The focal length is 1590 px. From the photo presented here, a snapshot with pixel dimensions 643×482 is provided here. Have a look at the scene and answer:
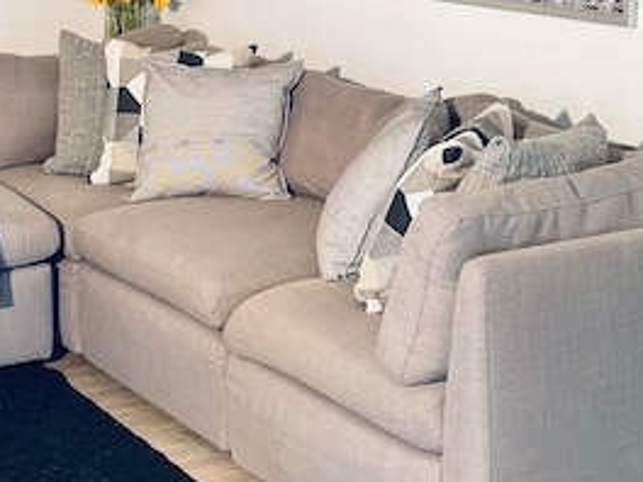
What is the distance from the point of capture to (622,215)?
3184 millimetres

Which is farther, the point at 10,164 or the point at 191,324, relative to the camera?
the point at 10,164

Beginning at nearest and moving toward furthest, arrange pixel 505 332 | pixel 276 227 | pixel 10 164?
pixel 505 332 → pixel 276 227 → pixel 10 164

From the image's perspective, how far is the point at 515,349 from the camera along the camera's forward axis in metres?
2.92

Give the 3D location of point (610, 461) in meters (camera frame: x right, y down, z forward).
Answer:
(0.55, 0.42, 3.08)

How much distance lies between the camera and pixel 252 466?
144 inches

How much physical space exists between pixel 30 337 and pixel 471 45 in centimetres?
147

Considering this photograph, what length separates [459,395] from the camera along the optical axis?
2.94 m

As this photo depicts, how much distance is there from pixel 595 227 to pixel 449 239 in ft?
1.12

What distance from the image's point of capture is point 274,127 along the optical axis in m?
4.45

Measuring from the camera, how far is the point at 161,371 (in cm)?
399

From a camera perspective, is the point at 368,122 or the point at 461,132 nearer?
the point at 461,132

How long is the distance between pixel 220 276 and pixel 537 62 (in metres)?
1.06

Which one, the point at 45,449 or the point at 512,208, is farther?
the point at 45,449

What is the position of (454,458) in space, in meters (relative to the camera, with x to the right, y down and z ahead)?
(0.24, 0.40, 2.98)

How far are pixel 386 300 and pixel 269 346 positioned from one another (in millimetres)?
277

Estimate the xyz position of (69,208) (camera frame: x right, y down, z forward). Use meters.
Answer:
(-0.71, -0.09, 4.46)

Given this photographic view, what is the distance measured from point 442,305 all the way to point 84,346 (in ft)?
5.58

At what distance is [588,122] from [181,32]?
198cm

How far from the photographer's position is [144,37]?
5.12 metres

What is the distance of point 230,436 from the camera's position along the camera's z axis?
147 inches

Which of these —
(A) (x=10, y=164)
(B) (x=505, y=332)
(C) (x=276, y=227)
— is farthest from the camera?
(A) (x=10, y=164)

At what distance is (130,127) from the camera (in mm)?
4694
